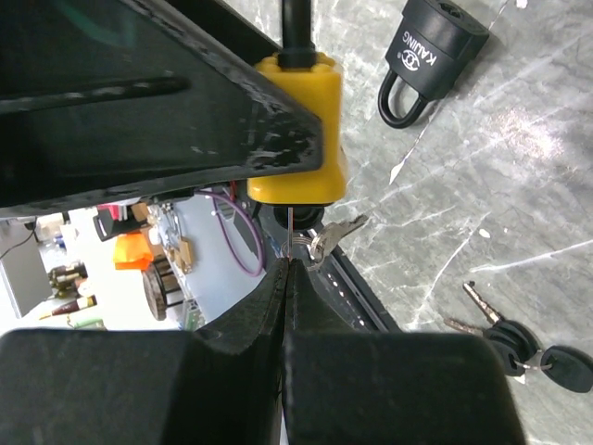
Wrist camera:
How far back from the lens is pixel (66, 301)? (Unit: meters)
2.424 meters
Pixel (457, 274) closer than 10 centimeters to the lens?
No
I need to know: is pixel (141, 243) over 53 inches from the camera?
Yes
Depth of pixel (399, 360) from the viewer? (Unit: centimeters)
3.2 centimeters
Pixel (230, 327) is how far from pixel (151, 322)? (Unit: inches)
99.2 inches
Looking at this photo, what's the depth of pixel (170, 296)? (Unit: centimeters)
212.9 centimeters
